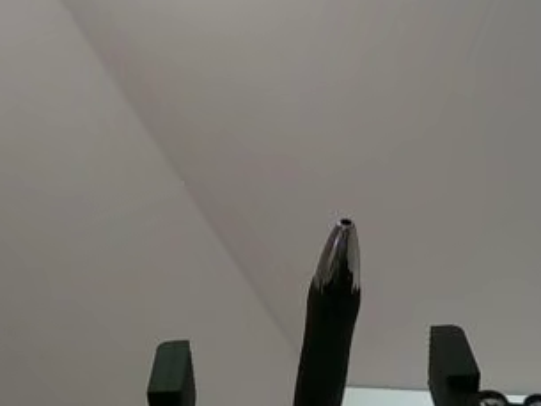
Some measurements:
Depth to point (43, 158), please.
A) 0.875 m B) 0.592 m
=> A
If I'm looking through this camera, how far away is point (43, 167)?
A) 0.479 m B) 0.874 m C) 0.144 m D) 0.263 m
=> B
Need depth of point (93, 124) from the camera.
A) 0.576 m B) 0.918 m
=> B
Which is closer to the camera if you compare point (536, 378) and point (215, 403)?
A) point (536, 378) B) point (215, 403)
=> A
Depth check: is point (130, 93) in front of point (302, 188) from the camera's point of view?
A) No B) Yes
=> A
